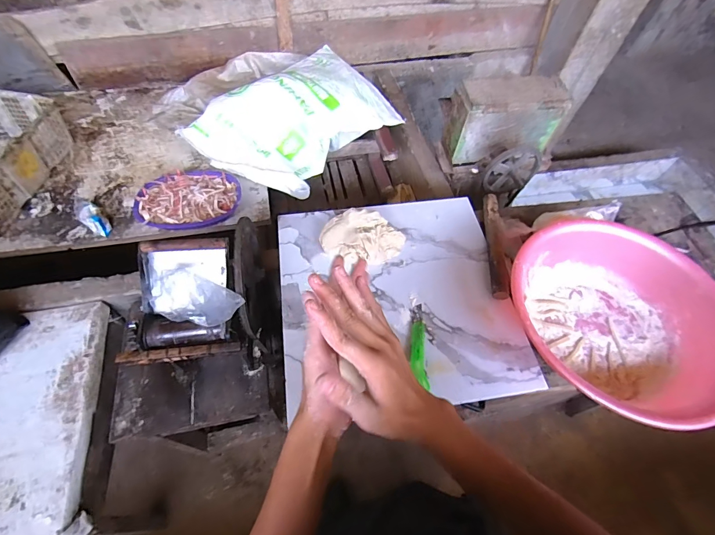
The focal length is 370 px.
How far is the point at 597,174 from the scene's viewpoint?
2131 millimetres

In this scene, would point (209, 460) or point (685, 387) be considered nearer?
point (685, 387)

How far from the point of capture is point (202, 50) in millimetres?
1488

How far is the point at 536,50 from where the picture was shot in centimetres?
191.0

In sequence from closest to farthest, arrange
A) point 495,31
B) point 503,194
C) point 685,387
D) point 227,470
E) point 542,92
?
point 685,387, point 542,92, point 227,470, point 503,194, point 495,31

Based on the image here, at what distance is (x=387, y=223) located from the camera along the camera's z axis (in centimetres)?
88.5

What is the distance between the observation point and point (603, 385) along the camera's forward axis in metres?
0.736

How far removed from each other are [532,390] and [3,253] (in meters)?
1.429

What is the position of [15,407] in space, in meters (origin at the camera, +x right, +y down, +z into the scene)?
(-0.792, 0.323, 0.858)

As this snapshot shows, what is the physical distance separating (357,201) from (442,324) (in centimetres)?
83.7

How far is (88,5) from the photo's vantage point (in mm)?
1265

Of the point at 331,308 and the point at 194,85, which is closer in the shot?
the point at 331,308

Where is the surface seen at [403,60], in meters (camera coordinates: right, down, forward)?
(0.224, -1.018, 1.780)

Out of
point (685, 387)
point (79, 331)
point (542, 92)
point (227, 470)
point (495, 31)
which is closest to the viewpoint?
point (685, 387)

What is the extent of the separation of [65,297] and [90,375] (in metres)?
0.253

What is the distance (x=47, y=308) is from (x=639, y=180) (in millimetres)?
2920

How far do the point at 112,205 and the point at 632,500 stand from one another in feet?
7.099

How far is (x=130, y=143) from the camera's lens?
1.307m

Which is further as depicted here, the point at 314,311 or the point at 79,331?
the point at 79,331

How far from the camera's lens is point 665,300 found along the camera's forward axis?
2.660ft

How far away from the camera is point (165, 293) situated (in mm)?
730

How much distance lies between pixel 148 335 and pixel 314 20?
1436 mm

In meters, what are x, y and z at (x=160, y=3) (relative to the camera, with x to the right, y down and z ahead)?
(-0.725, -0.971, 1.323)
